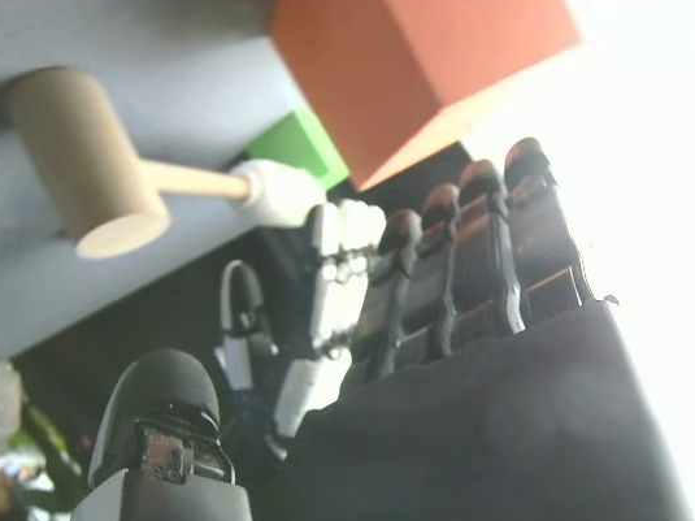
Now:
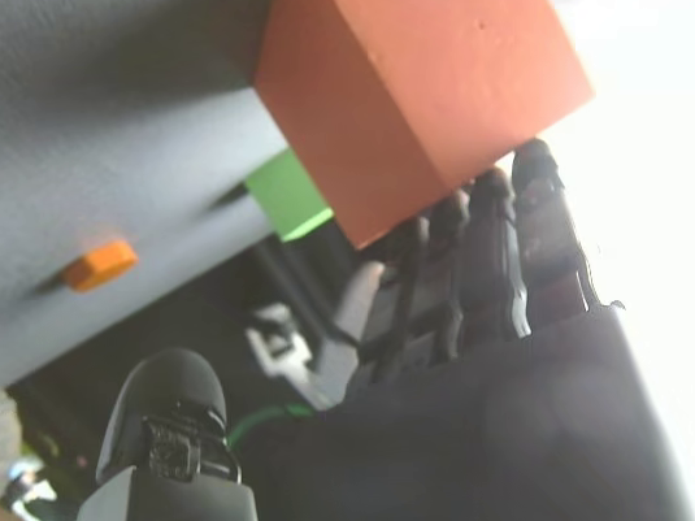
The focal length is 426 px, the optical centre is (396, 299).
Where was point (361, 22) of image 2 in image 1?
out of view
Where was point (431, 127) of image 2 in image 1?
[431, 52]
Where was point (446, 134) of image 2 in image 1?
[444, 59]
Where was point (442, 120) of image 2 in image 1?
[440, 46]
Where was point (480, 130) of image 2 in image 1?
[475, 59]
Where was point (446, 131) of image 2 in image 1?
[444, 57]
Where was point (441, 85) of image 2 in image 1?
[440, 16]
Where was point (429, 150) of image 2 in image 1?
[428, 72]
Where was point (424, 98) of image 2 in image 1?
[424, 26]
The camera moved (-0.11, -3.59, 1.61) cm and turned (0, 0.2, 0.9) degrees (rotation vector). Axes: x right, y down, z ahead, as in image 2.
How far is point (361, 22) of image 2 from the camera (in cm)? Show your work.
Match in image 1: out of view, so can't triangulate
Depth ≈ 14.1 cm
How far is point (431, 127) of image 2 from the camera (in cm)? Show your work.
Match in image 1: (431, 52)
Lens distortion: small
Corrected for the turn = (431, 52) rotated by (0, -0.2, -0.9) degrees = (426, 52)
Shift in y = 52 - 127 = -75 px
Pixels from centre = 52 - 299 = -247 px
Depth = (focal length * move down - pixels from centre * move ahead) / shift = (426 * (-3.59) - (-247) * 1.61) / (-75) = (-1529.34 - (-397.67)) / (-75) = -1131.67 / (-75) = 15.1 cm
